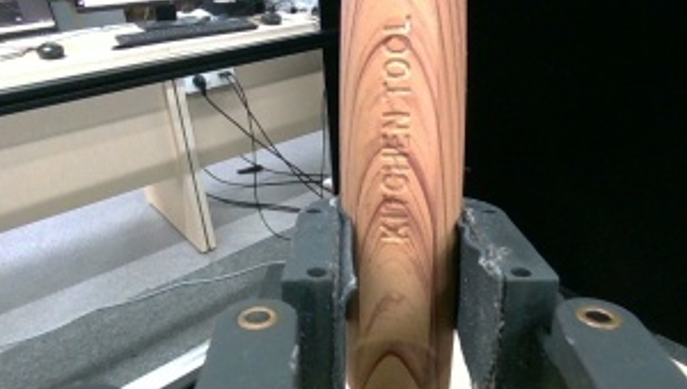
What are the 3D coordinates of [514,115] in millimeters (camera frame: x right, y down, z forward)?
(266, -123, 768)

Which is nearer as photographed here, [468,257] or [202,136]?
[468,257]

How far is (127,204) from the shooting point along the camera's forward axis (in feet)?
7.232

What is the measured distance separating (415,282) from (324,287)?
0.95 inches

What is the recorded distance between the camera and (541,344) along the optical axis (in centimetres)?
7.7

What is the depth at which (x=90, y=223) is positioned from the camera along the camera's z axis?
207.7 cm

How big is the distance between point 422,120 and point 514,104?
0.725 m

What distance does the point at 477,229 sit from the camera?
95 millimetres

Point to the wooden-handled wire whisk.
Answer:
(399, 159)

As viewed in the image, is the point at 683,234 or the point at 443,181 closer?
the point at 443,181

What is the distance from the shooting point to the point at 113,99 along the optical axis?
1.452 metres

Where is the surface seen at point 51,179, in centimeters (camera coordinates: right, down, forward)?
(-83.2, -4.2, 142.5)

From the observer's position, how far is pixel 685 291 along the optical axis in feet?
2.093

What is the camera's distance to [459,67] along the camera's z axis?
0.095m

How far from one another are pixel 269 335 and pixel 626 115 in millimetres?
692

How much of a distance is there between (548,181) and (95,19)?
1818 millimetres

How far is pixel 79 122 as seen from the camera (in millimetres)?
1417

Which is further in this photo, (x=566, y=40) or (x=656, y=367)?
(x=566, y=40)
